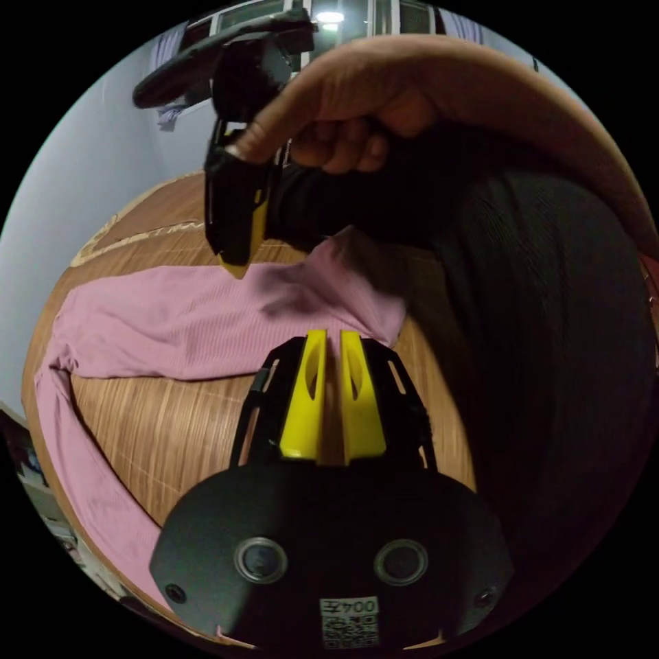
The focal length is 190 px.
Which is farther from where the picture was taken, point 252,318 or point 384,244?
point 384,244

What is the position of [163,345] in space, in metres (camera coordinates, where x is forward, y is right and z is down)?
(0.193, -0.220, 0.013)

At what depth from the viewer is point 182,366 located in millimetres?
184

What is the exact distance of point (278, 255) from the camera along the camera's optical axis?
29.9 cm

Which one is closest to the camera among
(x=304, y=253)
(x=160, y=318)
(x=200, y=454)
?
(x=200, y=454)

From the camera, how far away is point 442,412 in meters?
0.189

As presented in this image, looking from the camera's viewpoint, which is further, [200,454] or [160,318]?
[160,318]

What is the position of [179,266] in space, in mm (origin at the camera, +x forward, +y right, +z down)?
(251, -259, -115)

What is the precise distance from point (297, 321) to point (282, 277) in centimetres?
7.1

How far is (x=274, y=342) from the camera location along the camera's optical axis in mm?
205

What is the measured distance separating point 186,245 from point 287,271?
0.930 feet

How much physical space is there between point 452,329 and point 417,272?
0.115 metres

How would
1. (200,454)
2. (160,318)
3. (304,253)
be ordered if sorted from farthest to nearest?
(304,253), (160,318), (200,454)

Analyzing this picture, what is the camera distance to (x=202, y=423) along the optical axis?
16.3cm

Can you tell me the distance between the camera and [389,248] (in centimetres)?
32.0

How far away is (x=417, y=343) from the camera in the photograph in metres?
0.230

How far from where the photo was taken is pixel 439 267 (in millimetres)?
310

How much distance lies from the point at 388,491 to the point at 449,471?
0.186m

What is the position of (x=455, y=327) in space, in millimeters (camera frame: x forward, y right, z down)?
(245, 173, -12)

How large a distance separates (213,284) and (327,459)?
0.260 metres

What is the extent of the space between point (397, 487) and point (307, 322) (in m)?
0.190

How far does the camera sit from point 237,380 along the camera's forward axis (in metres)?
0.190
